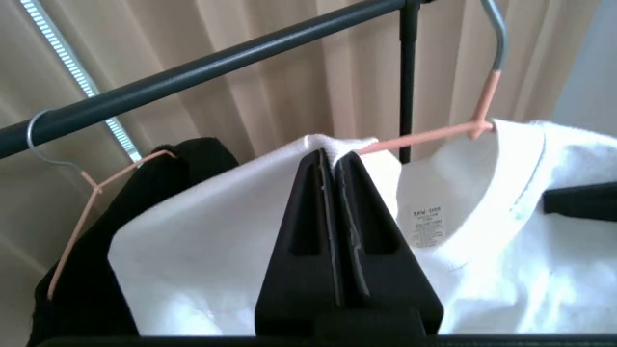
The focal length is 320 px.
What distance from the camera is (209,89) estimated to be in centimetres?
53.1

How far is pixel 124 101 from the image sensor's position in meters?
0.26

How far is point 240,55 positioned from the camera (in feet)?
0.94
